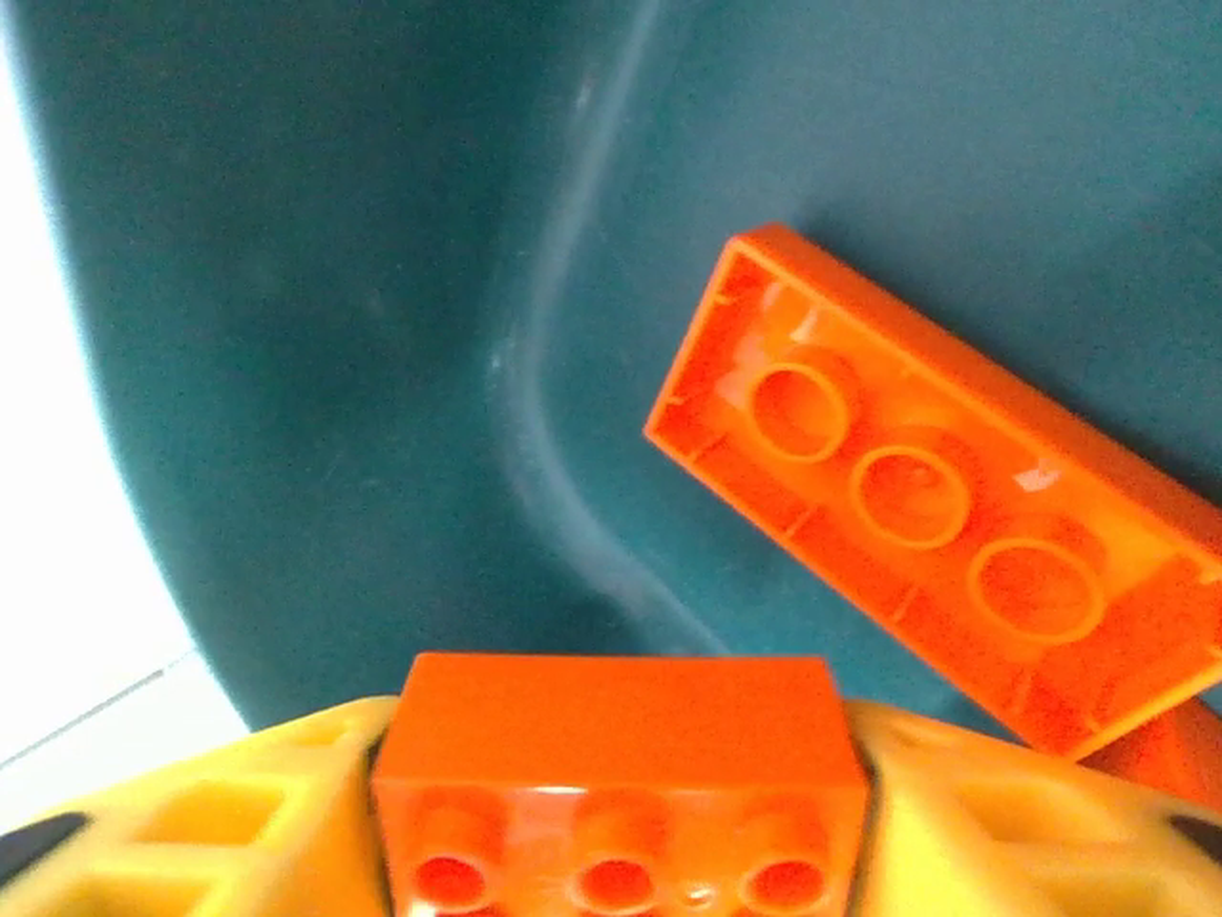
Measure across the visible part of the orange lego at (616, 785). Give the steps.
Real size ~ 4.6 cm
Edge pixels: (375, 785), (867, 785)
Size in pixels = 867 - 375 = 492 px
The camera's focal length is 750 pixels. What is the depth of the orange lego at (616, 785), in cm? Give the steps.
Distance from the camera = focal length * real size / size in pixels = 750 * 4.6 / 492 = 7.0 cm
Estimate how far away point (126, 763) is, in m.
0.534
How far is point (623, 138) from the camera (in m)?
0.098
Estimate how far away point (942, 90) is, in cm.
7.5
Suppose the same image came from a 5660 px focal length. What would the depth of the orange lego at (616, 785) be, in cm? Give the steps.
Distance from the camera = focal length * real size / size in pixels = 5660 * 4.6 / 492 = 52.9 cm
